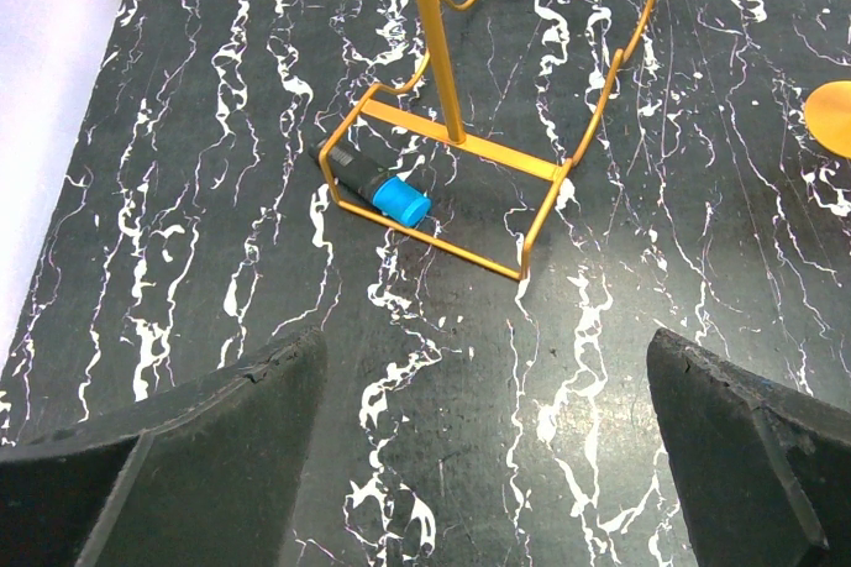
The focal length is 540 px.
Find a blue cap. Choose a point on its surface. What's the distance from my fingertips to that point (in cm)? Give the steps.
Where the fingertips would meet: at (485, 339), depth ≈ 14.9 cm
Blue cap: at (400, 201), depth ≈ 36.8 cm
Forward = object depth - fingertip depth = 36.8 - 14.9 = 21.9 cm
Right of the fingertips ≈ -6.2 cm
Down from the fingertips ≈ -6.8 cm
Total distance = √(forward² + right² + down²) = √(21.9² + (-6.2)² + (-6.8)²) = 23.8 cm
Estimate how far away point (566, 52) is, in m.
0.439
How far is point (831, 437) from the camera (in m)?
0.074
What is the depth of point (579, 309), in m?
0.345
